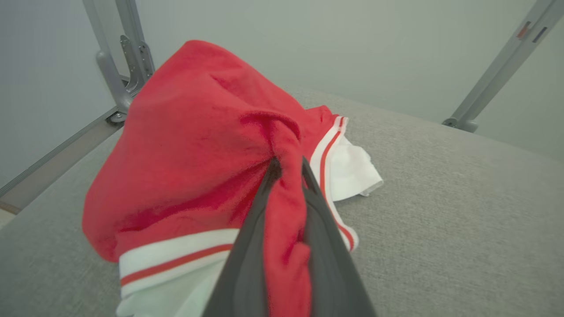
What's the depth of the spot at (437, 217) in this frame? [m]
0.173
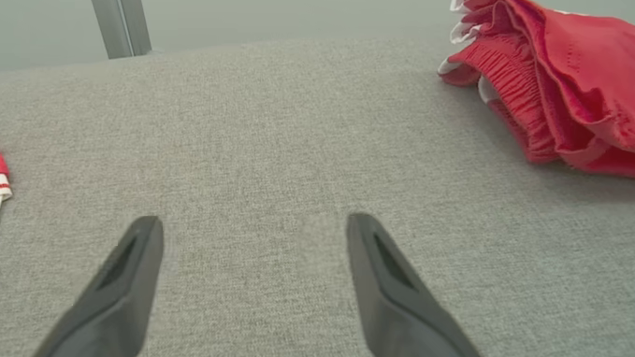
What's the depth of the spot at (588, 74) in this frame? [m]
0.245
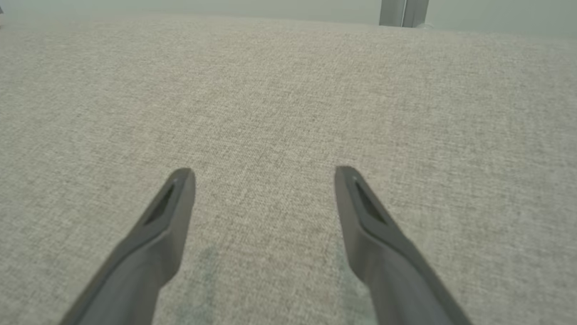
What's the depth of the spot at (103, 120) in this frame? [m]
0.183
